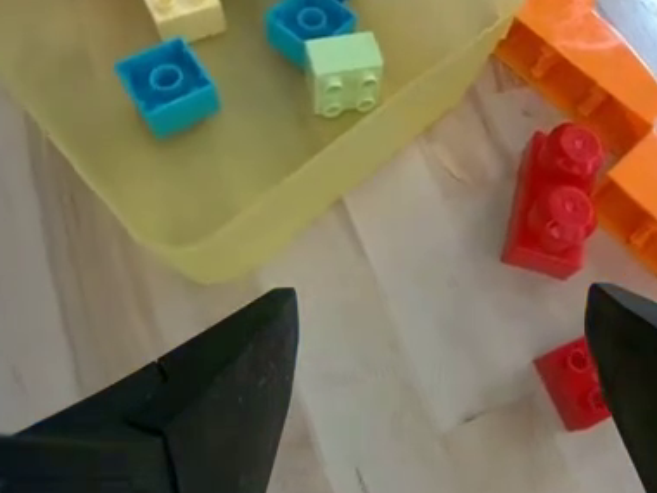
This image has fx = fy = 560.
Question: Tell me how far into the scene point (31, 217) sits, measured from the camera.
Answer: 25 cm.

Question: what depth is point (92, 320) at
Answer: 24 cm.

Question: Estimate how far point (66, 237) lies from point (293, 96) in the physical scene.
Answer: 12 cm.

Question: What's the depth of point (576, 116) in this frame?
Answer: 28 cm.

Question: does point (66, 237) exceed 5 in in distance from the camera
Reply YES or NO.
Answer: YES.

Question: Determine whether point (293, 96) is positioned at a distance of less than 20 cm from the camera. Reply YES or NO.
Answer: NO.

